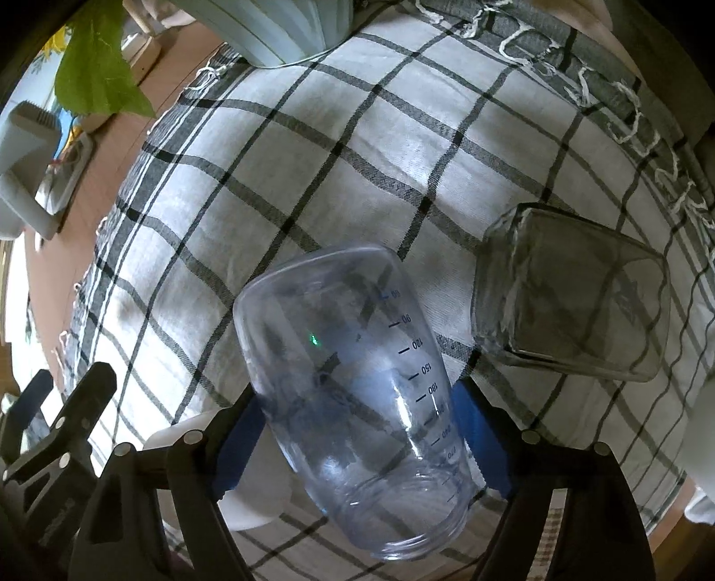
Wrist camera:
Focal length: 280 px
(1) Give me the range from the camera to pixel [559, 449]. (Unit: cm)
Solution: Estimated at 6.1 centimetres.
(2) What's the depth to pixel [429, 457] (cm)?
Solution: Roughly 9.7 centimetres from the viewpoint.
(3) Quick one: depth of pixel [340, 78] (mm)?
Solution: 139 millimetres or so.
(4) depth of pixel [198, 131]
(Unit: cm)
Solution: The depth is 15.2 centimetres.
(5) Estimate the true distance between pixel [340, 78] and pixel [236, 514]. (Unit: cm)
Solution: About 25.5 centimetres.
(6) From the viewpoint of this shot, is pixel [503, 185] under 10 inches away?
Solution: yes
